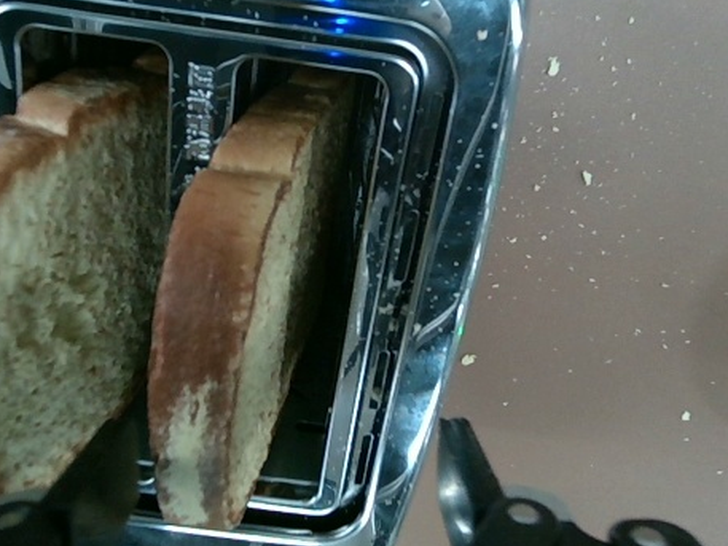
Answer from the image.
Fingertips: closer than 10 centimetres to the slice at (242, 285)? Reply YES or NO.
YES
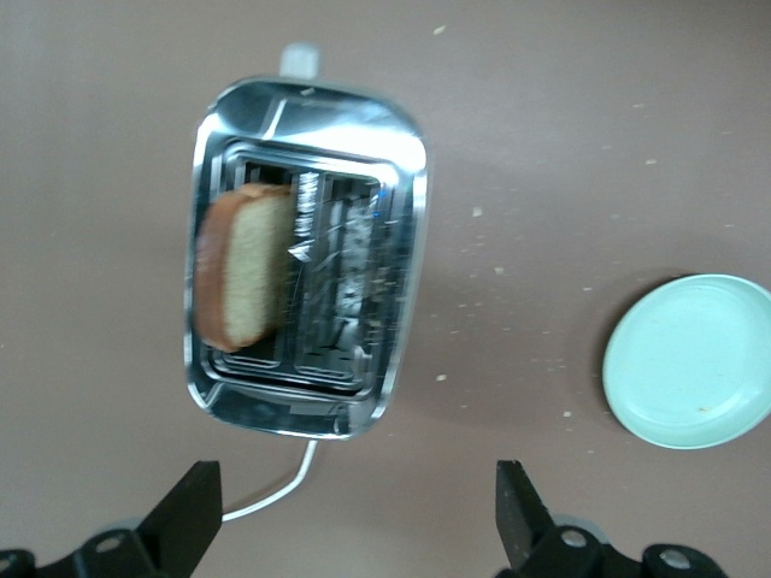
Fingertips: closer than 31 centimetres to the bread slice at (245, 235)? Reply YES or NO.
YES
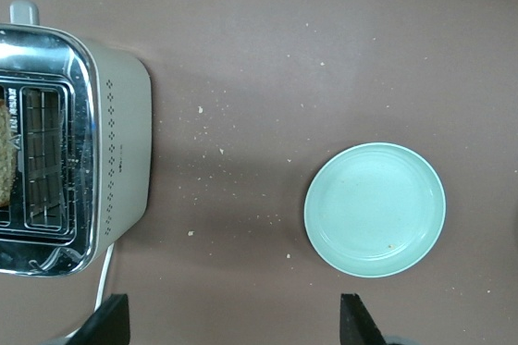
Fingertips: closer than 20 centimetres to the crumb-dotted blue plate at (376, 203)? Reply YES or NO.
NO
